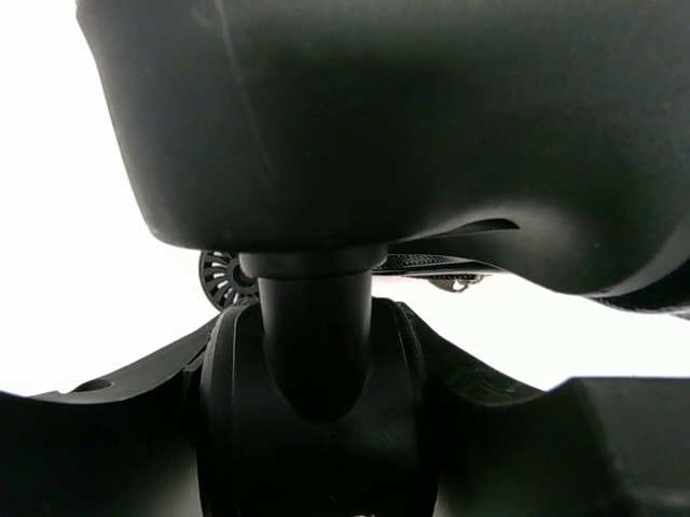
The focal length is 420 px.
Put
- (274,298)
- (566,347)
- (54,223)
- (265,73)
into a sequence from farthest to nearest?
(566,347)
(54,223)
(274,298)
(265,73)

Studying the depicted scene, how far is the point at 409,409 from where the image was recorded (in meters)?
0.075

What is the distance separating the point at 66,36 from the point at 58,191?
0.081 meters

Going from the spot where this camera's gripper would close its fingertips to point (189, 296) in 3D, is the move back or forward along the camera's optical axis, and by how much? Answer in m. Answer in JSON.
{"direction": "forward", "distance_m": 0.101}

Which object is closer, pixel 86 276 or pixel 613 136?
pixel 613 136

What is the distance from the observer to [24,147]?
8.53 inches

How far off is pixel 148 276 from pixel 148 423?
201mm

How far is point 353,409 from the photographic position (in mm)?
76

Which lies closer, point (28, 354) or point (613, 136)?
point (613, 136)

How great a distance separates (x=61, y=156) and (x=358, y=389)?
226 mm

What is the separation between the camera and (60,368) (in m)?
0.244

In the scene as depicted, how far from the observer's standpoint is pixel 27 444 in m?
0.042

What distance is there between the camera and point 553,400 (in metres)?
0.037

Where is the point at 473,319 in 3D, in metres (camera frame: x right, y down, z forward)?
(0.090, 0.038, 0.279)

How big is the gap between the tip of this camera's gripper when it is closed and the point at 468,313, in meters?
0.158

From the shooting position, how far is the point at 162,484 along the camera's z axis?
6.8cm

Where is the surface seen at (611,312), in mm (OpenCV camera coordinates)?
(193, 36, 292)

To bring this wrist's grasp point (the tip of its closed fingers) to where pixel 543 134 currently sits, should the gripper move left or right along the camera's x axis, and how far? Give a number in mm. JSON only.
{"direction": "right", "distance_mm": 33}

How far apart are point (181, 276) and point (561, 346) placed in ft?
0.848

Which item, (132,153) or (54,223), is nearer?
(132,153)

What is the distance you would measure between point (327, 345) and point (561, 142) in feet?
0.157

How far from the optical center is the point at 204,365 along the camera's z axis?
0.265ft

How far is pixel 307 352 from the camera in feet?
0.240

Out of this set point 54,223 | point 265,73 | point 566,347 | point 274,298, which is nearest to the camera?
point 265,73

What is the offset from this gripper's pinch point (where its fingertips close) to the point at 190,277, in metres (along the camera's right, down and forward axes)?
(-0.084, -0.008, 0.099)

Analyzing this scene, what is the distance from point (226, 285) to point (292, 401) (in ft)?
0.560

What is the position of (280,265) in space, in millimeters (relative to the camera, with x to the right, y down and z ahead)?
(-10, 1, 68)
